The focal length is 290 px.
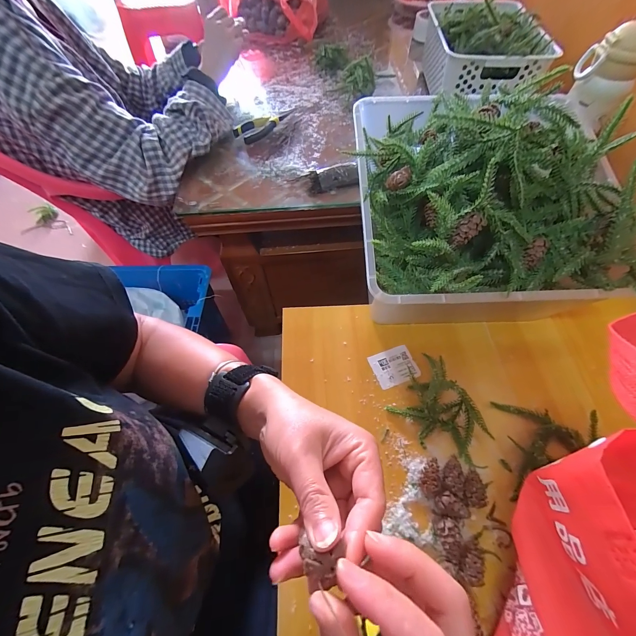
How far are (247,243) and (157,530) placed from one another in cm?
54.9

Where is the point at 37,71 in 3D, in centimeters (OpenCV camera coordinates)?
(-41.5, -36.4, 43.7)

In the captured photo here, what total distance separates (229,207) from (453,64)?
0.517 metres

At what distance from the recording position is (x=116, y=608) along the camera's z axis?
0.156 metres

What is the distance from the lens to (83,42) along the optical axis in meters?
0.634

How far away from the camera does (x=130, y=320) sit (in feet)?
0.893

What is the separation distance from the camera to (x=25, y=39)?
42.8cm

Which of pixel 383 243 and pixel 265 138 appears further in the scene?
pixel 265 138

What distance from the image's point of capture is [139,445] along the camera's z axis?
7.61 inches

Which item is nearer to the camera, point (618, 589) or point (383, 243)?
point (618, 589)

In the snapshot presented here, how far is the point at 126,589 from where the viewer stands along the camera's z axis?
16.2 cm

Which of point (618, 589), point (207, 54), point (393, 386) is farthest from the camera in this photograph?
point (207, 54)

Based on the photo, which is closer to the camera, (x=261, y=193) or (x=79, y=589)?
(x=79, y=589)

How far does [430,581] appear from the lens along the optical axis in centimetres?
13.0

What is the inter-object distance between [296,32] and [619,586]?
1262 millimetres

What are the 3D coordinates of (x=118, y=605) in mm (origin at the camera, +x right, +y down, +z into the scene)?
(-110, 159, 157)

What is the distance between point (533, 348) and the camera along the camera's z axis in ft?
1.353

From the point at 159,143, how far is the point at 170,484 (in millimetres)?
590

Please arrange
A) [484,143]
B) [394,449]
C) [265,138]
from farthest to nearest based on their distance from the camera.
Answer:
[265,138]
[394,449]
[484,143]

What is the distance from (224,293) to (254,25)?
84.2 centimetres

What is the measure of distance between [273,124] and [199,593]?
756 millimetres

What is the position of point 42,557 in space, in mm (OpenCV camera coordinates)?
(-141, 122, 146)

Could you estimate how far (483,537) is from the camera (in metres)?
0.298
